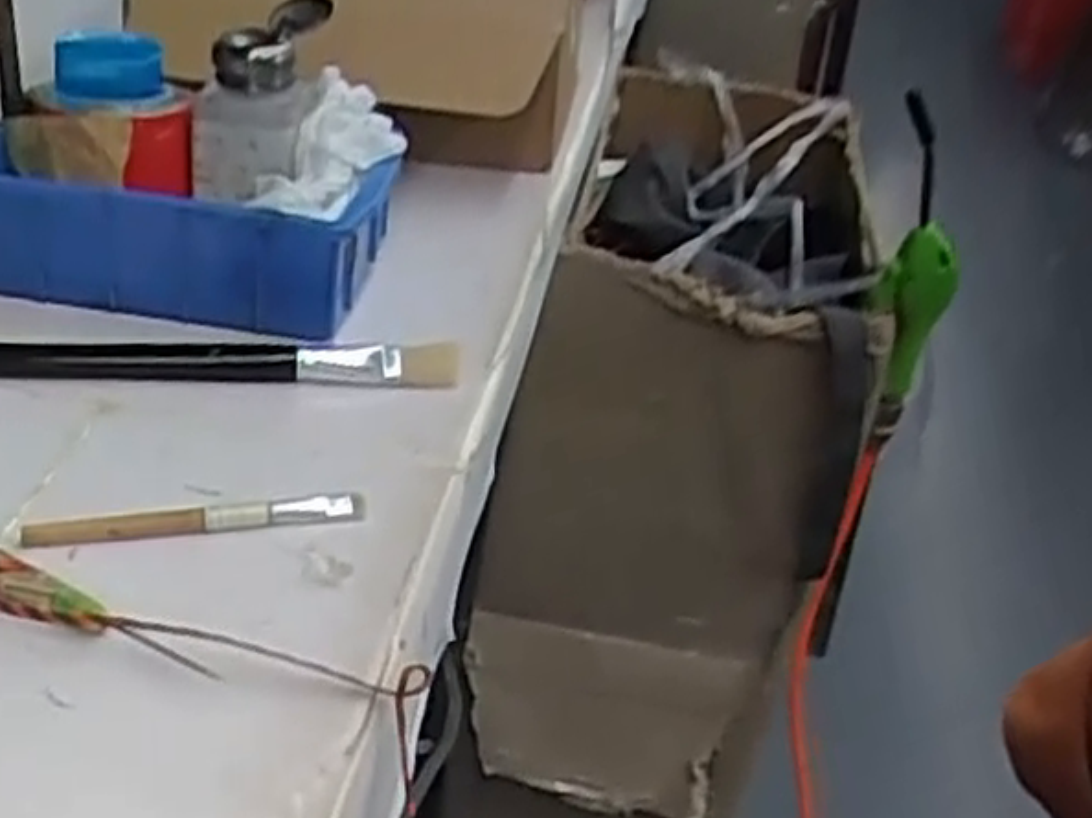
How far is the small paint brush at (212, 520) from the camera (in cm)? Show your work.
Edges: (15, 536), (363, 505)
Physical span across the view ≈ 13.1 cm
Apparent span = sqrt((363 - 15)^2 + (536 - 505)^2) = 349 px
Focal length ≈ 1360 px
Distance = focal length * physical span / apparent span = 1360 * 13.1 / 349 = 51.0 cm
